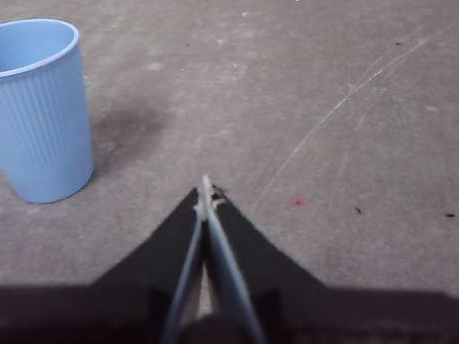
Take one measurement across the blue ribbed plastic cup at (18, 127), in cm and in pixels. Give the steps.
True span ~ 12.5 cm
Endpoints: (6, 22), (27, 201)
Span in pixels = sqrt((27 - 6)**2 + (201 - 22)**2) = 180 px
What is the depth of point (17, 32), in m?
0.32
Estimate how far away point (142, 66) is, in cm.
47.5
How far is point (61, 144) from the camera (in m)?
0.30
